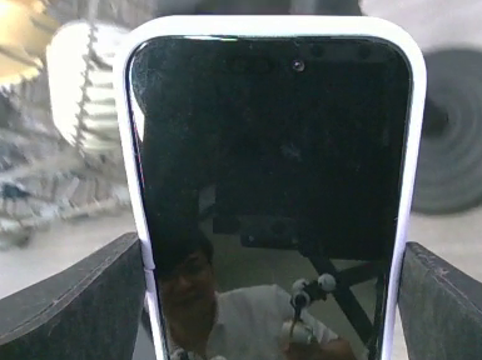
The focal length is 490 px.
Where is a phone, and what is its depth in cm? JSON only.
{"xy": [271, 128], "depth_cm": 12.4}
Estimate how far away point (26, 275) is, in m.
0.578
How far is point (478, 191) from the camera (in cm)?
28.7
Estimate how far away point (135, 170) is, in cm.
12.9
